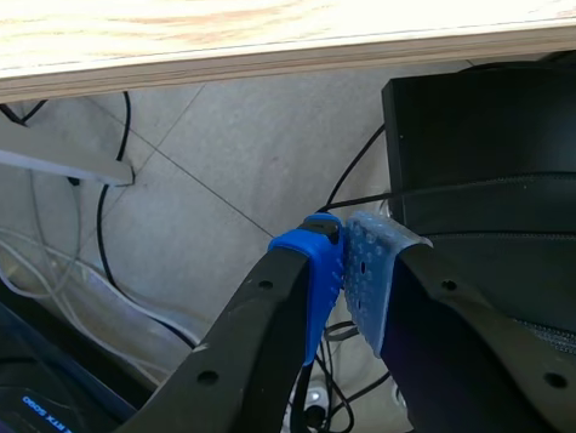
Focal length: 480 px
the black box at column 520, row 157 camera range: 12.2 inches
